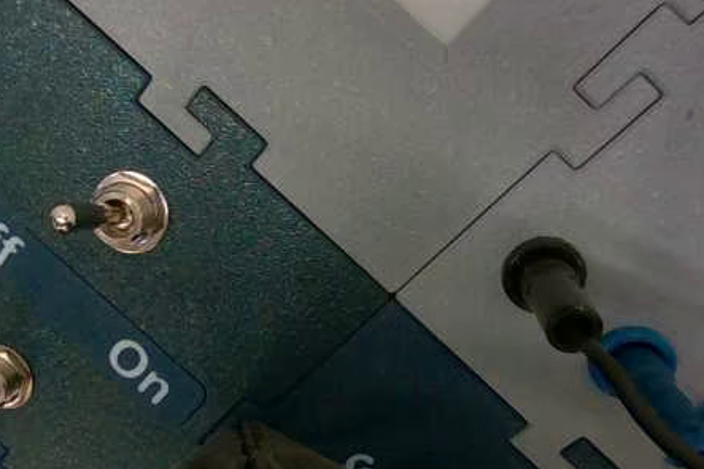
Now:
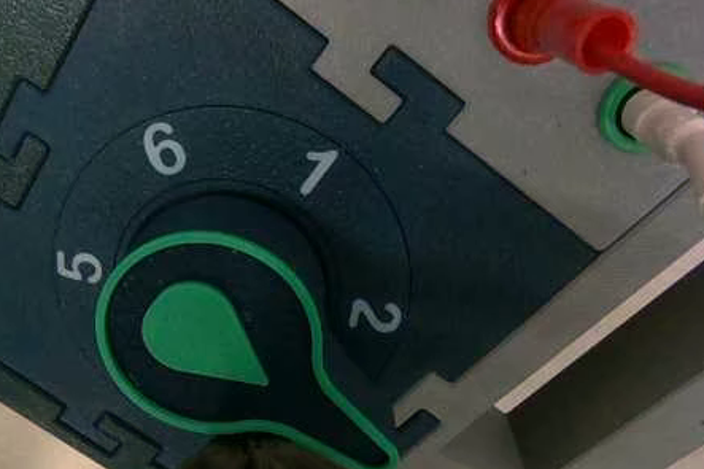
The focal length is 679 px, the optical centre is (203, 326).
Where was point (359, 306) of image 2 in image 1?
out of view
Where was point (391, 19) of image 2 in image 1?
[586, 419]
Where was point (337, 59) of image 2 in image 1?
[532, 438]
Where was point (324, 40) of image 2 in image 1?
[524, 423]
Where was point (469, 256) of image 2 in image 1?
out of view
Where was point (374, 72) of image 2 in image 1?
[563, 454]
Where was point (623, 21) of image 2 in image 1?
out of view
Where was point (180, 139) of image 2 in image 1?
out of view
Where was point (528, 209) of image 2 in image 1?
out of view
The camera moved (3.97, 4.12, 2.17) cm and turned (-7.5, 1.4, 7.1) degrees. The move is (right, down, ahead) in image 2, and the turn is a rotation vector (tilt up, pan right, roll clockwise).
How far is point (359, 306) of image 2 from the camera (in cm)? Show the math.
Match in image 1: out of view, so can't triangulate
Depth by eye: about 13.3 cm
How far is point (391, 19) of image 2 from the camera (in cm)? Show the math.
Match in image 1: (586, 419)
Lens distortion: small
With the camera's turn undone = (586, 419) rotated by (7.5, -1.4, -7.1) degrees = (566, 283)
Parallax in y = 283 - 19 = 264 px
Pixels from centre = 283 - 326 = -43 px
Depth = (focal length * move down - pixels from centre * move ahead) / parallax = (679 * 4.12 - (-43) * 2.17) / 264 = (2797.48 - (-93.31)) / 264 = 2890.79 / 264 = 10.9 cm
